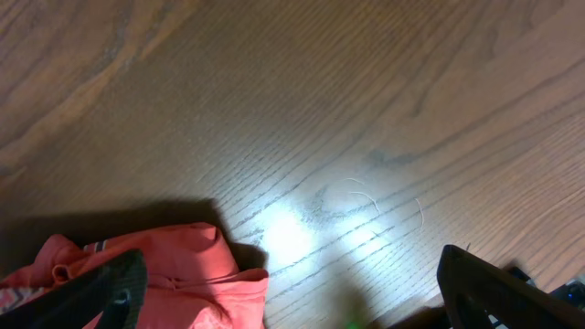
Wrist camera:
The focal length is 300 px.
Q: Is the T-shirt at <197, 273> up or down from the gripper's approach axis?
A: down
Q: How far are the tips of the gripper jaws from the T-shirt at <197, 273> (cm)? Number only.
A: 18.6
